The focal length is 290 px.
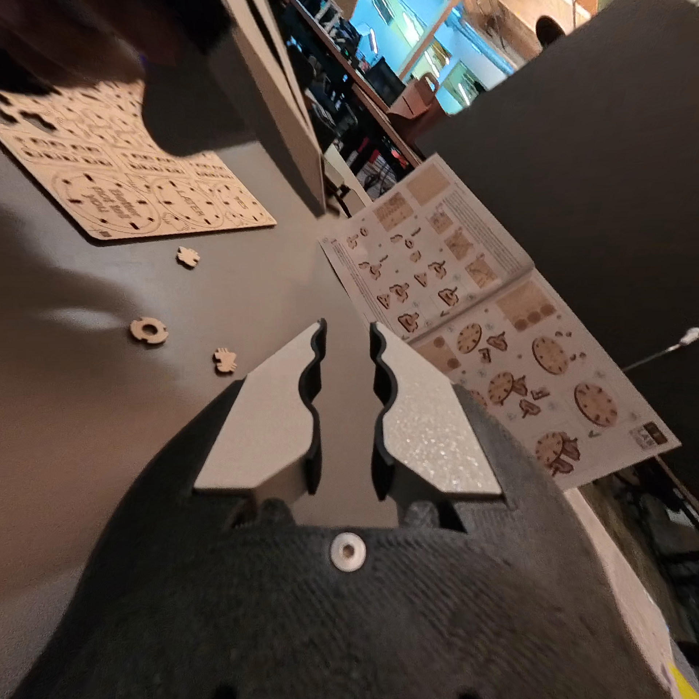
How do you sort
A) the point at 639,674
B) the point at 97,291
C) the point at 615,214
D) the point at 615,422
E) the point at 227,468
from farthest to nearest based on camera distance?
the point at 615,214 > the point at 615,422 > the point at 97,291 > the point at 227,468 > the point at 639,674

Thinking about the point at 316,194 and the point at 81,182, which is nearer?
the point at 316,194

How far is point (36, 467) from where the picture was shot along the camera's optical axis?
10.9cm

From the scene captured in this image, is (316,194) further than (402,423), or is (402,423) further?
(316,194)

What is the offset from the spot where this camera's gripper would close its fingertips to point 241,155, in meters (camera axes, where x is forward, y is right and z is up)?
(0.206, -0.133, 0.223)

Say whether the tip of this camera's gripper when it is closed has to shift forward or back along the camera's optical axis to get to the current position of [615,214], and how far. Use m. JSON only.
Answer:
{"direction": "forward", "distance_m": 0.130}

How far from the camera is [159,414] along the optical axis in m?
0.145

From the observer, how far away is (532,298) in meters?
0.277

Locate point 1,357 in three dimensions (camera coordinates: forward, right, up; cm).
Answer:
(11.9, -14.1, -0.3)

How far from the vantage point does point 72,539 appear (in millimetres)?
105

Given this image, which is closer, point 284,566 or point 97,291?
point 284,566

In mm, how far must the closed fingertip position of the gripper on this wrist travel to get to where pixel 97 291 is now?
137

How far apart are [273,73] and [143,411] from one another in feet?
0.497

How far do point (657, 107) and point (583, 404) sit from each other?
0.304m

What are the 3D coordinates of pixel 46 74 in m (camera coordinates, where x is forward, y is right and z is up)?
(0.122, -0.126, 0.114)

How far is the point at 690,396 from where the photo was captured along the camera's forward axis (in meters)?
0.245

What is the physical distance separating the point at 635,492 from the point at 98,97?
4.857 m

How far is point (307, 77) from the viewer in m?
0.547

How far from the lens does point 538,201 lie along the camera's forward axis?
1.004 ft

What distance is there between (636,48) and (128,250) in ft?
1.695

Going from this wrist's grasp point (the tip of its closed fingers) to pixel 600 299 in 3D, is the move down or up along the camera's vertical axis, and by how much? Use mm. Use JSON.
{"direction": "up", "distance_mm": 33}

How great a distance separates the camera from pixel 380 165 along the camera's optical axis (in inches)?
150.76

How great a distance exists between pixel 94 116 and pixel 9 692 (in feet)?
1.060

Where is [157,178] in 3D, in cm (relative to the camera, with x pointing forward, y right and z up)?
(23.3, -15.2, 13.6)

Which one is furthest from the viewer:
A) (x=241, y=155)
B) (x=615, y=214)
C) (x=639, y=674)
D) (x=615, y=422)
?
(x=241, y=155)

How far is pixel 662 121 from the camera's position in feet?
0.932

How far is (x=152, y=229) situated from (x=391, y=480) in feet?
0.742
